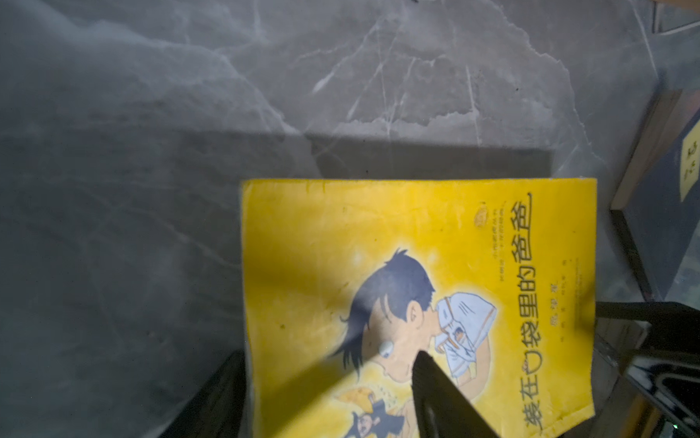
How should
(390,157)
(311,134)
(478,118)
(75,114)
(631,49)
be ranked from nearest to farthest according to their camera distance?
(75,114), (311,134), (390,157), (478,118), (631,49)

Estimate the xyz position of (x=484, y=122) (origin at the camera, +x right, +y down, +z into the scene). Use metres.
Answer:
(0.074, -0.050, 0.149)

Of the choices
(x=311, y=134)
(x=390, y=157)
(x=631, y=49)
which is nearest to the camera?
(x=311, y=134)

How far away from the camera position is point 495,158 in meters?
0.157

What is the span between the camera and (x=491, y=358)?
135 millimetres

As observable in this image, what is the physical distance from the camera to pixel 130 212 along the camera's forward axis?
0.073 meters

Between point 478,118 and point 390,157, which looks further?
point 478,118

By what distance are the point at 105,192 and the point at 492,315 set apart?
0.161 metres

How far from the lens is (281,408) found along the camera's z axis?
0.274 feet

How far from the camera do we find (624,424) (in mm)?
211

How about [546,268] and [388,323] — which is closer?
[388,323]

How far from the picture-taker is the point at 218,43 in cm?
8.0

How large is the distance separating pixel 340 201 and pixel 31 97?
8.5 centimetres

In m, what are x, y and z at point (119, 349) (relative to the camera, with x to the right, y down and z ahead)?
(-0.072, 0.038, 0.076)

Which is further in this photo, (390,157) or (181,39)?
(390,157)

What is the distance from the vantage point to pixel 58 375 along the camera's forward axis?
0.069m

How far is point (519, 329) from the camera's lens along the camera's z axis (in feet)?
0.470

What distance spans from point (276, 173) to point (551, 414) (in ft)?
0.667

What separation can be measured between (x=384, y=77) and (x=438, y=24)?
0.131 feet

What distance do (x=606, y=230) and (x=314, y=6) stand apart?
299mm

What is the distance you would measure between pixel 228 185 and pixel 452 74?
0.117 meters

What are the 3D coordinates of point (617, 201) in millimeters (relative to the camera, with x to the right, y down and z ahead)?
(232, -14, 243)

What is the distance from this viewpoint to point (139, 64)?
0.070 m
